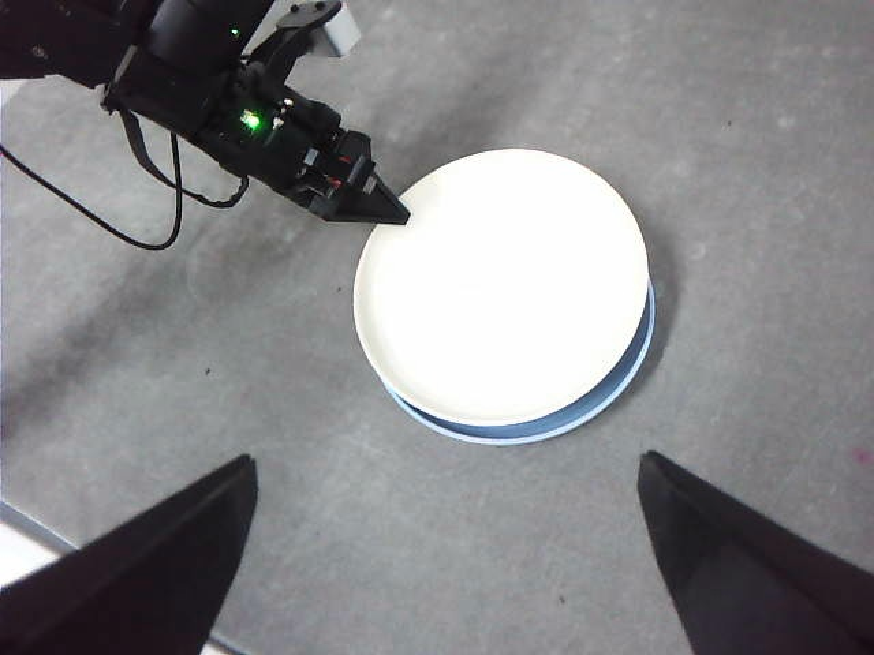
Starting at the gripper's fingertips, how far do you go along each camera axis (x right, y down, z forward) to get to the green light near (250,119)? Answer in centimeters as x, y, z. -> (-11.9, -15.4, 24.8)
